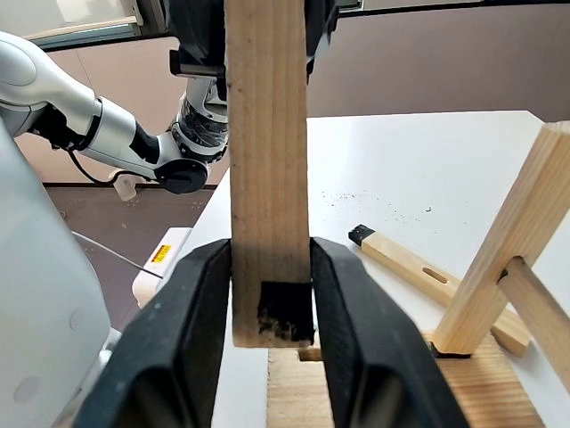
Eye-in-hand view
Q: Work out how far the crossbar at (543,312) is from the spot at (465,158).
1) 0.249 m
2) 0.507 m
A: 2
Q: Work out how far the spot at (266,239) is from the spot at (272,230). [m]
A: 0.004 m
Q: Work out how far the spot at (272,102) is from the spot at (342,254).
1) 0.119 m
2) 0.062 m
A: 2
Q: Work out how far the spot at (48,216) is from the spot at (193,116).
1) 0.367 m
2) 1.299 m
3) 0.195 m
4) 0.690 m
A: 3
